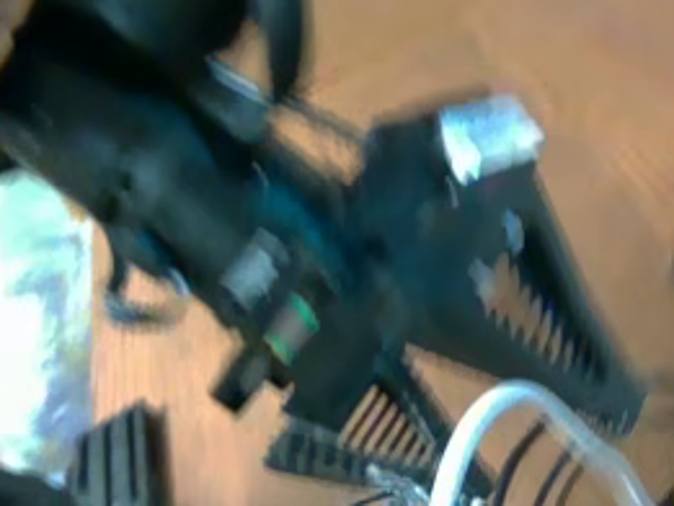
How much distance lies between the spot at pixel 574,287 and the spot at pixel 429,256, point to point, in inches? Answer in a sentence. The distance from the spot at pixel 574,287 to the spot at pixel 429,256 is 1.8 in.
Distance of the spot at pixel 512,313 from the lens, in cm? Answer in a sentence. From the lens, the spot at pixel 512,313 is about 23.6 cm away.
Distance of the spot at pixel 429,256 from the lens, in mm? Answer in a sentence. The camera sees the spot at pixel 429,256 at a depth of 216 mm.
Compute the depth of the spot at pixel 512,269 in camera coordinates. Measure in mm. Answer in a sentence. The spot at pixel 512,269 sits 234 mm from the camera.
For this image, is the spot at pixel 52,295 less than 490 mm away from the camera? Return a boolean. False
